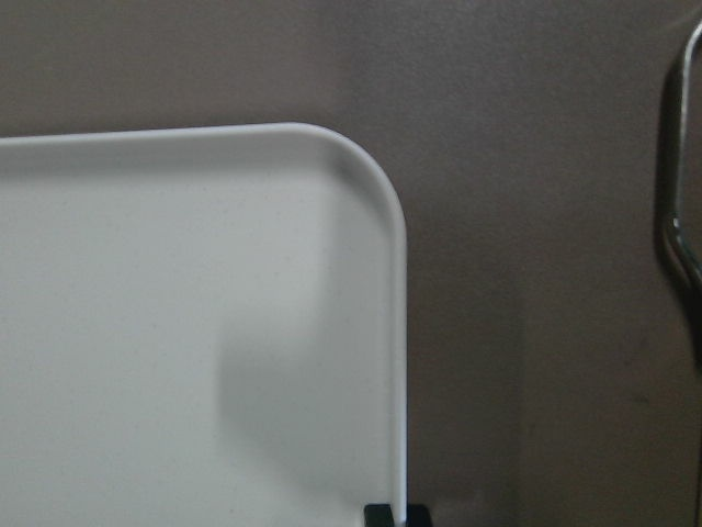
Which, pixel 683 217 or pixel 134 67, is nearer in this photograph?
pixel 683 217

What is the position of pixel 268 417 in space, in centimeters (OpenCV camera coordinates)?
(-2.8, 5.2, 17.0)

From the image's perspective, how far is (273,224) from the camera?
17.0 centimetres

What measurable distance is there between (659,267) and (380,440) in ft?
0.334

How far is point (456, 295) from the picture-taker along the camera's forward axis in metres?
0.161

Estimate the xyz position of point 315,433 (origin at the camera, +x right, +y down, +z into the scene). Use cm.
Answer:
(-1.2, 5.7, 16.8)

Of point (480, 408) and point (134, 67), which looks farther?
point (134, 67)

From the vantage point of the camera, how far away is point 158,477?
0.174 m

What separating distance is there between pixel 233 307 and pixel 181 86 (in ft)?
0.260

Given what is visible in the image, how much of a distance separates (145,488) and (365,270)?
0.107 m

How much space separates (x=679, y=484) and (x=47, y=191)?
0.748ft

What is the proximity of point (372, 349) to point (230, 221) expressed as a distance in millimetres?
64

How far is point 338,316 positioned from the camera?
0.550 ft

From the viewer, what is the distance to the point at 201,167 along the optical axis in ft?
0.567

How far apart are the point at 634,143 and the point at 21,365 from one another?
0.218m

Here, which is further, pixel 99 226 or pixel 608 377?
pixel 99 226

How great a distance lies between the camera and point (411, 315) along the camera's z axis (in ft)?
0.534

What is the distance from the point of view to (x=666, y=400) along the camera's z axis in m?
0.153

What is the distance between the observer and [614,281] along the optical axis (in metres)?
0.154

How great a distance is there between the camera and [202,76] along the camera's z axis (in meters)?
0.176

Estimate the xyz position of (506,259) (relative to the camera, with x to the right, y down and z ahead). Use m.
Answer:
(0.048, -0.001, 0.159)
